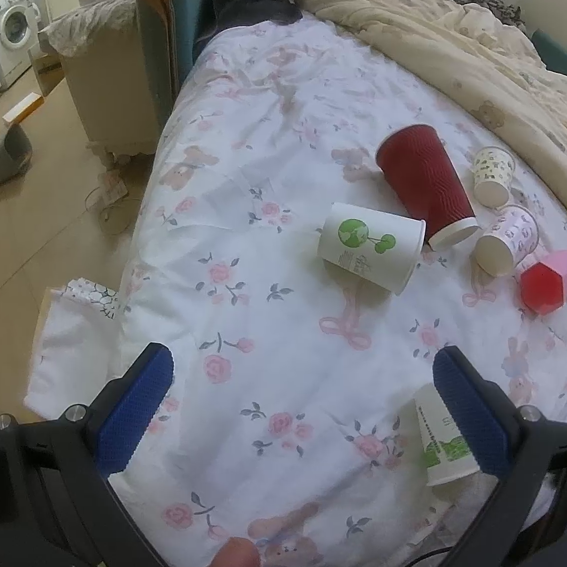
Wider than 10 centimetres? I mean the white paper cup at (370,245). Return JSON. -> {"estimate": false}
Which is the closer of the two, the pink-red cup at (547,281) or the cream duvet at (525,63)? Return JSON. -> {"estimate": "pink-red cup"}
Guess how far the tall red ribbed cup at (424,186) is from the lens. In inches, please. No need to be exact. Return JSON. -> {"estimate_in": 12}
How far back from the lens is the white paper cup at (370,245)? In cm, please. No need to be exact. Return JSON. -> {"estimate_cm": 24}
